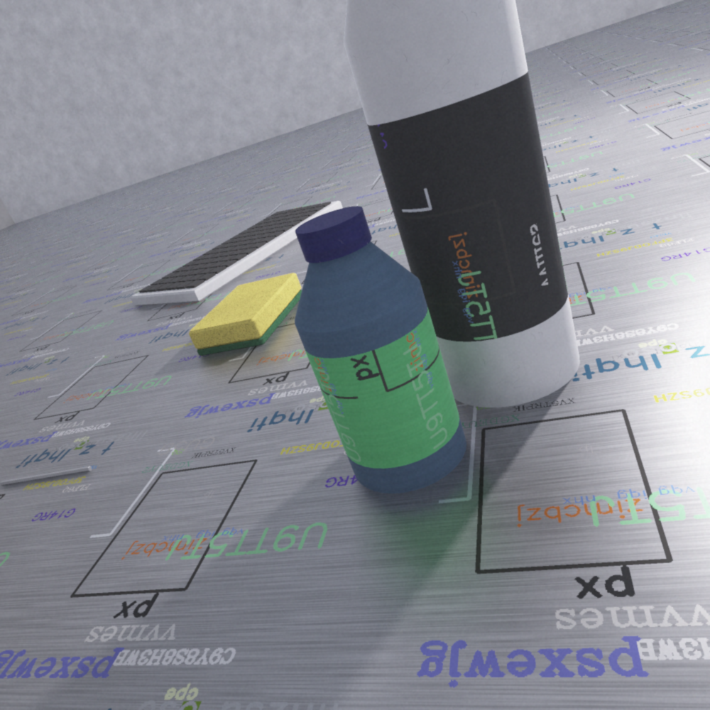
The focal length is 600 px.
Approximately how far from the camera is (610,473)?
0.246 metres

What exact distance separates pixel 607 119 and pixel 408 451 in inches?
30.46

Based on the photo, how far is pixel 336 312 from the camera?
24.3 cm

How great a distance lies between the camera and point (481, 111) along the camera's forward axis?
0.249 metres

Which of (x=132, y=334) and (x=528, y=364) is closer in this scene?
(x=528, y=364)

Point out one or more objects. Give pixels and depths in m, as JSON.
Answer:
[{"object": "bottle", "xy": [375, 357], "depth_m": 0.247}, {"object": "keyboard", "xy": [230, 258], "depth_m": 0.756}]

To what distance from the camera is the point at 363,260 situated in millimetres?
246

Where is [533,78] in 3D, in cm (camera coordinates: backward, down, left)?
(-161.0, -74.2, -47.9)

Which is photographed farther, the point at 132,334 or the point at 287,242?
the point at 287,242

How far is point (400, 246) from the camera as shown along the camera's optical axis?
62.7cm

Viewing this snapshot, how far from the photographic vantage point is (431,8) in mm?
232

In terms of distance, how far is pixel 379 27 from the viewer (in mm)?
241

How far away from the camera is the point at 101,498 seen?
36.1 centimetres

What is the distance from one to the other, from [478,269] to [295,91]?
2.841 metres

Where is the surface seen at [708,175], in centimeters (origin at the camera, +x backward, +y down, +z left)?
(-52.0, -15.5, -30.6)

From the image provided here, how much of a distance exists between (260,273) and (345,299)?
19.10 inches

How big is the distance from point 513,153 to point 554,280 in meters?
0.066

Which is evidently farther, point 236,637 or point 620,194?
point 620,194
